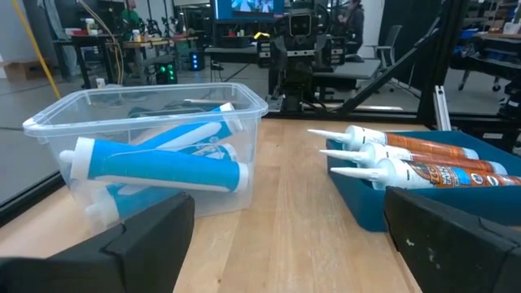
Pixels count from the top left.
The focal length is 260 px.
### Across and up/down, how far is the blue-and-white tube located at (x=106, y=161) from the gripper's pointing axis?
left: 18.0 centimetres / down: 5.4 centimetres

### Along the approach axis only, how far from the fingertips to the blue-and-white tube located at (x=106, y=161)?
16.4 centimetres

